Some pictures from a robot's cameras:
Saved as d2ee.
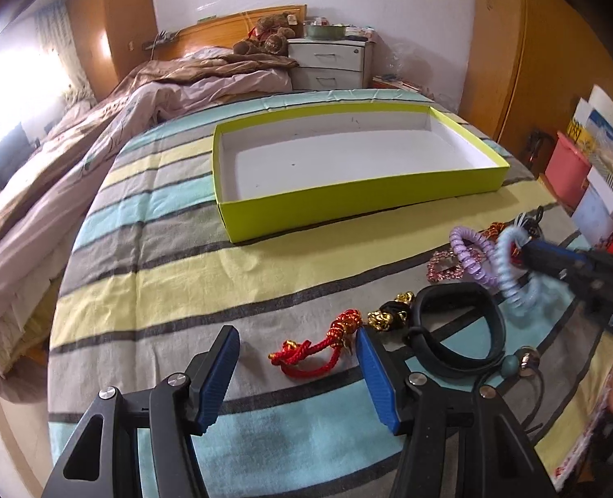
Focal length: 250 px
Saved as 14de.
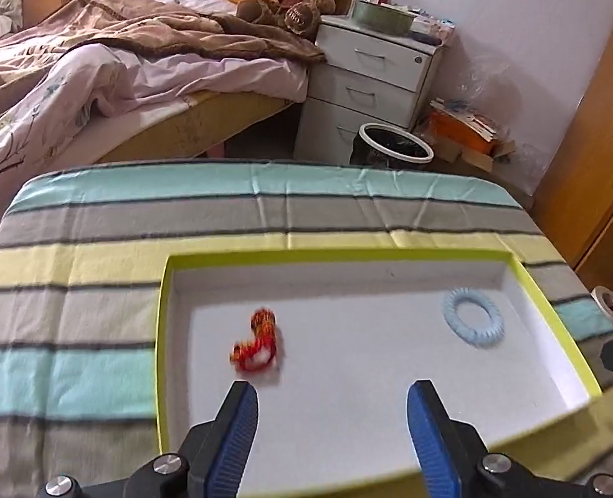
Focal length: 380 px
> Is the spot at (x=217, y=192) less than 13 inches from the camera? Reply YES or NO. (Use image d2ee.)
YES.
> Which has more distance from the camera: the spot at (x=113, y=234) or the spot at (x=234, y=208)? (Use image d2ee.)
The spot at (x=113, y=234).
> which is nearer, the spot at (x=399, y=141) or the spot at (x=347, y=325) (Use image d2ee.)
The spot at (x=347, y=325).
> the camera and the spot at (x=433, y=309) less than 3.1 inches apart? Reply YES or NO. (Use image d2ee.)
NO.
